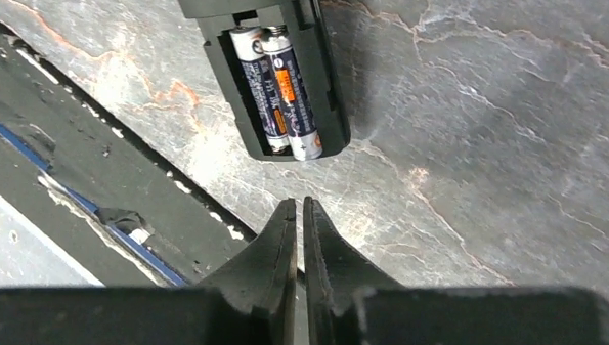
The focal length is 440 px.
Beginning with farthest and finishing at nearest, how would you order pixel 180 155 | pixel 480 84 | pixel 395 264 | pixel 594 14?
pixel 180 155 > pixel 395 264 > pixel 480 84 > pixel 594 14

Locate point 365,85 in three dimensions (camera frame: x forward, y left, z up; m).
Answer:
(0.149, -0.021, 0.030)

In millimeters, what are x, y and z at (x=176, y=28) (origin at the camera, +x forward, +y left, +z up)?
(170, 50, 56)

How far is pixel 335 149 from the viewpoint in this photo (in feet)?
0.482

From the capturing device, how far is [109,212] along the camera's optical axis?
0.241 metres

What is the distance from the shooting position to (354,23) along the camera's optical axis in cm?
14.1

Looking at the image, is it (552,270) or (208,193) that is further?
(208,193)

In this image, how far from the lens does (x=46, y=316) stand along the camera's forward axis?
33 mm

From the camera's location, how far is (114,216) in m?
0.240

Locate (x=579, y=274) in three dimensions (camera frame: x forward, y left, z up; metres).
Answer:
(0.150, -0.093, -0.035)

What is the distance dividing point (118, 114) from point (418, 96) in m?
0.140

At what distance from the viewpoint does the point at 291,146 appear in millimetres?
152

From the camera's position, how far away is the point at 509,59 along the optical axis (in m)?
0.127

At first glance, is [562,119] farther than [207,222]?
No

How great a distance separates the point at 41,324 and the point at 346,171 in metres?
0.141

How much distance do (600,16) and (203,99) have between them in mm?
138

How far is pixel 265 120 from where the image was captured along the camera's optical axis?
5.68 inches

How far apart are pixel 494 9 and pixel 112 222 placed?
0.692ft

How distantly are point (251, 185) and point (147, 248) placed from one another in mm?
89

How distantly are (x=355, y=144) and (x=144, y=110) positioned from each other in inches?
3.90

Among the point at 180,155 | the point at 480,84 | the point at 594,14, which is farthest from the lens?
the point at 180,155

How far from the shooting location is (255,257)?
94 mm

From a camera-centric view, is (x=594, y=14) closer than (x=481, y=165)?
Yes
